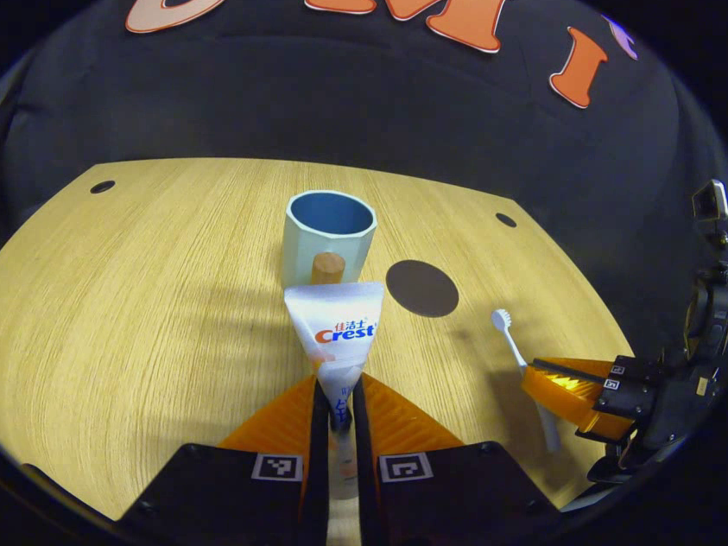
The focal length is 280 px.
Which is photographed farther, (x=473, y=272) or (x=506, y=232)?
(x=506, y=232)

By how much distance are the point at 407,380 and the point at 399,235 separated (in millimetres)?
258

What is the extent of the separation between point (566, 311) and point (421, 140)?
50.0cm

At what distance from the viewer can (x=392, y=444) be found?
0.084 meters

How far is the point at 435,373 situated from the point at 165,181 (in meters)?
0.583

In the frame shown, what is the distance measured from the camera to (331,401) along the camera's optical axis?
12.2cm

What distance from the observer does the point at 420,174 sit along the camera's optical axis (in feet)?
2.024

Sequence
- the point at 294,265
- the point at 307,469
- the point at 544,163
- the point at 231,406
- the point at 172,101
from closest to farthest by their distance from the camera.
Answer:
the point at 307,469, the point at 231,406, the point at 294,265, the point at 172,101, the point at 544,163

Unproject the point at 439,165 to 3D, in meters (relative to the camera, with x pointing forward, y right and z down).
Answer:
(0.596, 0.184, -0.288)

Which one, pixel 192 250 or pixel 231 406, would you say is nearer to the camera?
pixel 231 406

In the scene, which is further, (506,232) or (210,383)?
(506,232)

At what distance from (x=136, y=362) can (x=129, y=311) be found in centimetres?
7.3

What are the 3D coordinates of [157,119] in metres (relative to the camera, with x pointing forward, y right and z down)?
(0.379, -0.435, -0.380)

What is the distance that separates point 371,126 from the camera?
1.649ft

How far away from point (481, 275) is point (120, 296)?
503mm

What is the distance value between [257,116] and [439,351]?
56.4cm

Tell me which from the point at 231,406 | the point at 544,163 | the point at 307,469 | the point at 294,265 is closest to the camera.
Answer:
the point at 307,469

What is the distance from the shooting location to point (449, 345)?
11.62 inches

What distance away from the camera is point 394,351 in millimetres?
275

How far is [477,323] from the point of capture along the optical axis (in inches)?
12.97

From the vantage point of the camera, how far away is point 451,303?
1.126ft

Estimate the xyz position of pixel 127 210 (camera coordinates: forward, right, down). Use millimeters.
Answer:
(328, -397, -121)

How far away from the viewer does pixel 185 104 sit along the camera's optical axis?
1.228ft
